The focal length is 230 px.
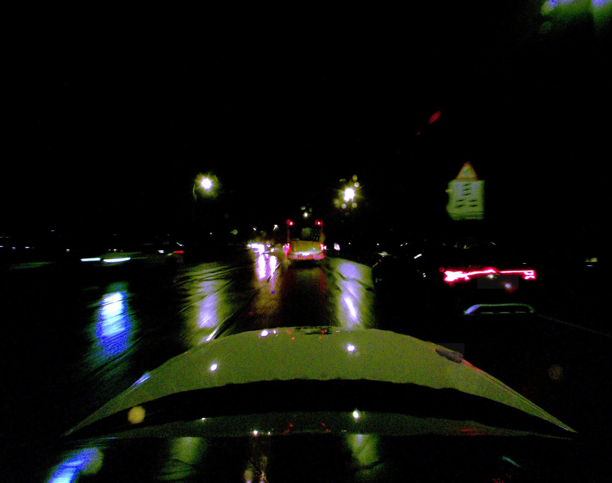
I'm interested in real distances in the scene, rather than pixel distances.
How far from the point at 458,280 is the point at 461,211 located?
7067 millimetres

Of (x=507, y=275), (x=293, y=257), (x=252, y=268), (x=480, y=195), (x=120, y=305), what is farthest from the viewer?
(x=293, y=257)

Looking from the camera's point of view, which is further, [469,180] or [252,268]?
[252,268]

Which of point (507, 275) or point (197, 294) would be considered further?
point (197, 294)

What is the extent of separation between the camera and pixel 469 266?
3.49 metres

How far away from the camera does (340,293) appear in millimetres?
6827

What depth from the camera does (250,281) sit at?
356 inches

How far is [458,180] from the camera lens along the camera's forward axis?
9.25 metres

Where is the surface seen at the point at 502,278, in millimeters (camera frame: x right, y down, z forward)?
(2851, 567, 3405)

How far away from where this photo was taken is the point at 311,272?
49.4 ft

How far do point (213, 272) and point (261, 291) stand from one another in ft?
19.2

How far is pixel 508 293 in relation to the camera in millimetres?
3356

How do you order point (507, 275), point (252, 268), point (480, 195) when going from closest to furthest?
point (507, 275) < point (480, 195) < point (252, 268)

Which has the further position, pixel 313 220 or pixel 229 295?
pixel 313 220

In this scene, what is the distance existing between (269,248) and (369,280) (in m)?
22.6

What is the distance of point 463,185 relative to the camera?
9.22 meters

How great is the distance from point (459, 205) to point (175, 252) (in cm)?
1557

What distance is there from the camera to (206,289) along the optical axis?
756 cm

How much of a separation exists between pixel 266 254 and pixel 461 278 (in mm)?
27818

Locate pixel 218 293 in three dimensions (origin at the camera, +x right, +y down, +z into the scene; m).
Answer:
(-2.77, 1.59, 6.94)

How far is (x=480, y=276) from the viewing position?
3.40m

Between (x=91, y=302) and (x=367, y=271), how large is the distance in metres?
10.5

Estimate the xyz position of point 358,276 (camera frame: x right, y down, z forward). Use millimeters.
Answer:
(2191, 1600, 10344)
